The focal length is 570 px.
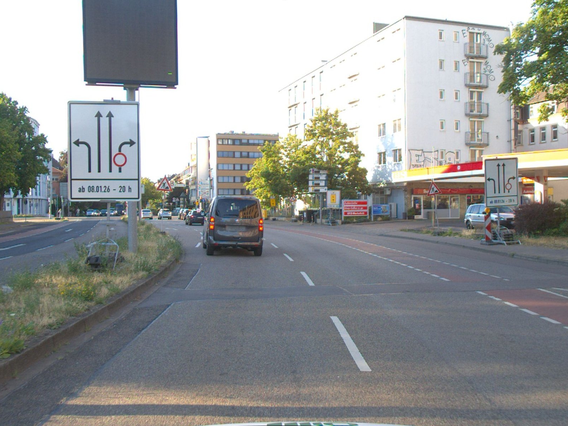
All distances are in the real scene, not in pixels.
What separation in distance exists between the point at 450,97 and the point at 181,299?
5137cm

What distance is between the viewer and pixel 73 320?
684cm

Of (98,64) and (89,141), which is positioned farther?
(98,64)

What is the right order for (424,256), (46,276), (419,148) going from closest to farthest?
(46,276) → (424,256) → (419,148)

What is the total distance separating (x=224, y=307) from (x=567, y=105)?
46.6ft

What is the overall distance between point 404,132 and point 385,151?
3.64m

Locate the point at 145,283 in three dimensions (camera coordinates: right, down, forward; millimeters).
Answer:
(-2542, 1223, 10479)

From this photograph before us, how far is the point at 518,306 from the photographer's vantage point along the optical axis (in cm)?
931

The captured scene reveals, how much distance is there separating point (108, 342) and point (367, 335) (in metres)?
3.05

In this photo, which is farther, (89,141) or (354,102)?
(354,102)

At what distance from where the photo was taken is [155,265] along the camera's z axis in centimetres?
1257

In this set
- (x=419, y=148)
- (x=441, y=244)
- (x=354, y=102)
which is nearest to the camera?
(x=441, y=244)

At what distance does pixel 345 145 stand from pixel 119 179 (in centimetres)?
4525

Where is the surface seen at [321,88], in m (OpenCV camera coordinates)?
(4.81, -15.12, 72.93)

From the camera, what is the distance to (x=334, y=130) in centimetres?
5643

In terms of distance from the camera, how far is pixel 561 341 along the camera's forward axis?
6.90m

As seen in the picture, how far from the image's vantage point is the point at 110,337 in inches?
267

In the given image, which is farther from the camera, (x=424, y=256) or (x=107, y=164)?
(x=424, y=256)

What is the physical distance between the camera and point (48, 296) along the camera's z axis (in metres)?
7.95

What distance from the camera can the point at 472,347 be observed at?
21.3 feet

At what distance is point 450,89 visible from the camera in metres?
56.0

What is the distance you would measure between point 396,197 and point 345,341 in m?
50.7

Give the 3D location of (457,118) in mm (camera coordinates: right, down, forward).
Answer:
(17133, -8845, 56469)
